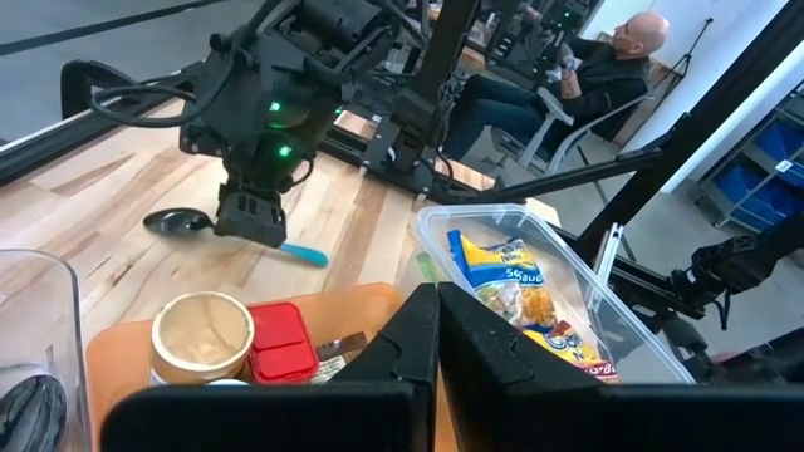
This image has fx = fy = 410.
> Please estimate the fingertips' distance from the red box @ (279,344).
22.6 centimeters.
